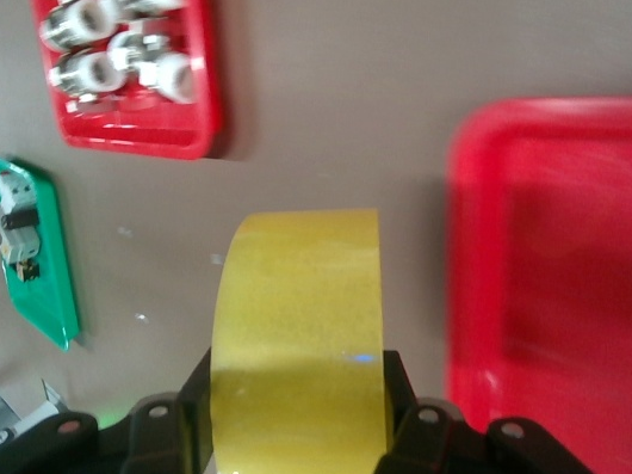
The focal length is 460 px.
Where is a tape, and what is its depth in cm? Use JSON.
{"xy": [296, 358], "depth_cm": 12.4}
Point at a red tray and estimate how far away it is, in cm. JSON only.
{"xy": [582, 217], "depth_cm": 25.5}
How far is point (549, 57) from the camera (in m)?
0.247
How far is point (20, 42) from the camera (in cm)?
68.2
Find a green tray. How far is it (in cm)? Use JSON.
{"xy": [44, 299], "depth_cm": 86.6}
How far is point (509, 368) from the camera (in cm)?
30.5
